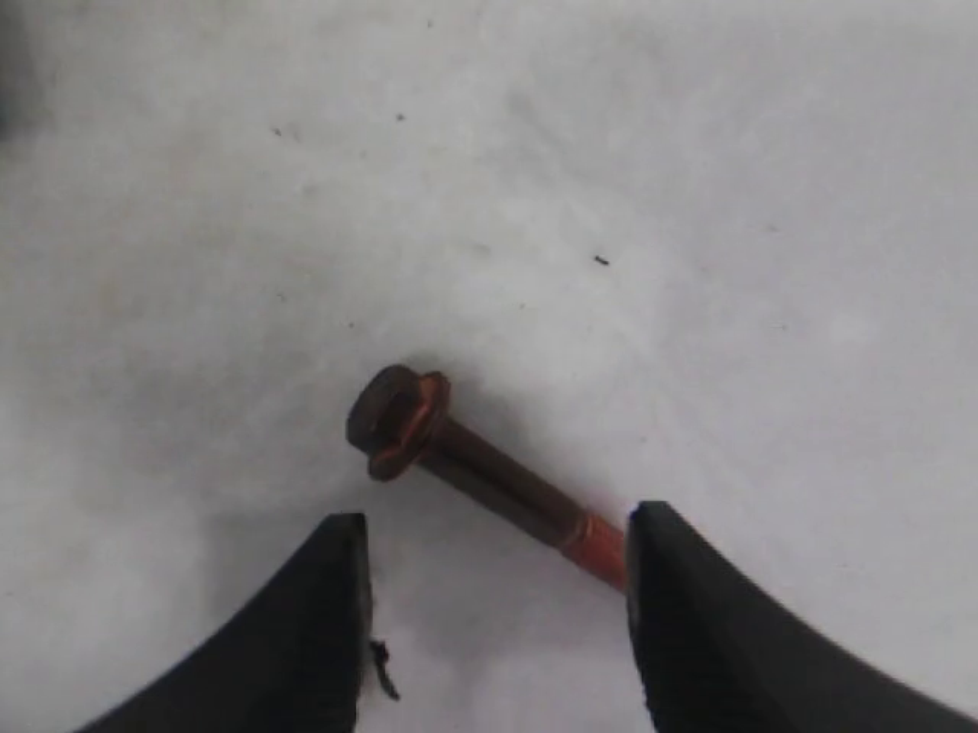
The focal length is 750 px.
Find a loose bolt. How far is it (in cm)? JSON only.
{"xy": [472, 466], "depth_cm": 14.3}
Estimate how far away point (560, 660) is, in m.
0.170
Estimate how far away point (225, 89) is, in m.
0.131
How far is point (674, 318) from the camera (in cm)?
15.2
